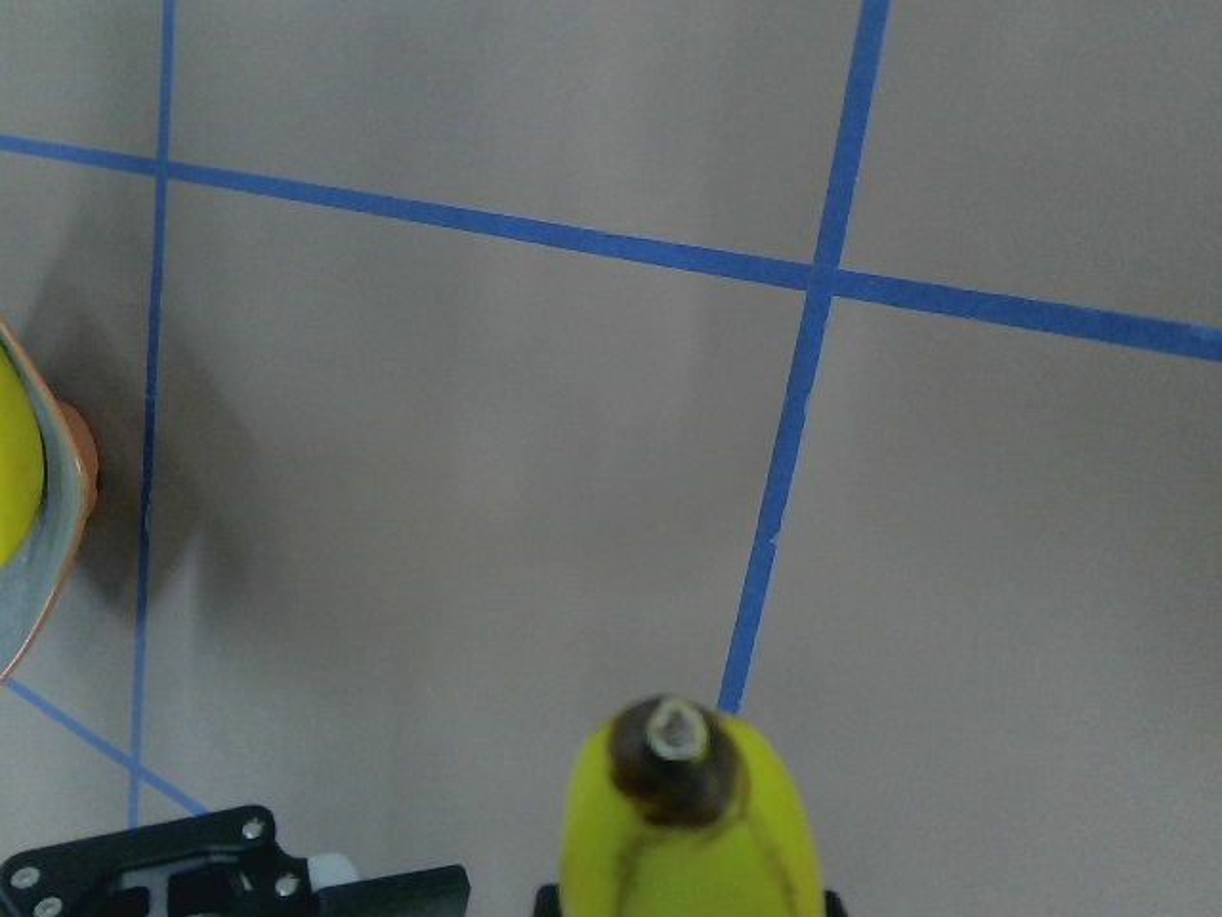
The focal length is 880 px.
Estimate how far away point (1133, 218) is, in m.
0.283
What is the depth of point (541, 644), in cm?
42.2
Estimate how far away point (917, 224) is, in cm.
31.5
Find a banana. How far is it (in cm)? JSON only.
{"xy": [684, 822], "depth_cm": 12.6}
